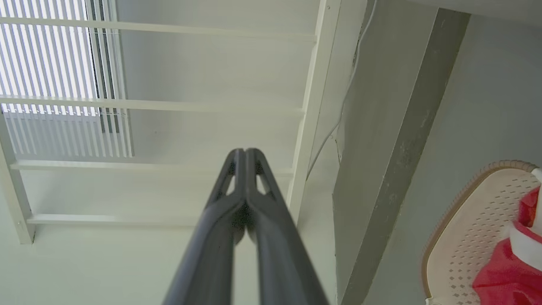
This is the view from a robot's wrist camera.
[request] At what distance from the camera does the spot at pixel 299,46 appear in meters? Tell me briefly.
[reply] The depth of the spot at pixel 299,46 is 0.799 m.
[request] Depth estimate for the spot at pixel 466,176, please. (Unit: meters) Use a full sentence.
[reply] The distance between the camera and the spot at pixel 466,176 comes out to 0.581 m.
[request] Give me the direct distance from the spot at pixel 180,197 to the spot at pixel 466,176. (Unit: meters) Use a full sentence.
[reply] The straight-line distance between the spot at pixel 180,197 and the spot at pixel 466,176 is 0.783 m.
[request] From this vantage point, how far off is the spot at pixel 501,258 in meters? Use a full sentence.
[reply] Relative to the camera, the spot at pixel 501,258 sits at a depth of 0.426 m.
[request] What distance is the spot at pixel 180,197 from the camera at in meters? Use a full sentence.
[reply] The spot at pixel 180,197 has a depth from the camera of 0.974 m.
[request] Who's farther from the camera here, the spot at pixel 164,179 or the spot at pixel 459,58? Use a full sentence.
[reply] For the spot at pixel 164,179 versus the spot at pixel 459,58, the deeper object is the spot at pixel 164,179.
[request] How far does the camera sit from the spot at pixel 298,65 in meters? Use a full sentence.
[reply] The camera depth at the spot at pixel 298,65 is 0.832 m.
